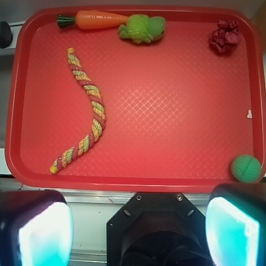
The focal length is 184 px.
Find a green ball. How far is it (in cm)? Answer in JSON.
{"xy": [246, 168], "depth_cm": 27.1}
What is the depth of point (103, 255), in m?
0.284
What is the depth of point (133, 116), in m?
0.302
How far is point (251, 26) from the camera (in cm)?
30.0
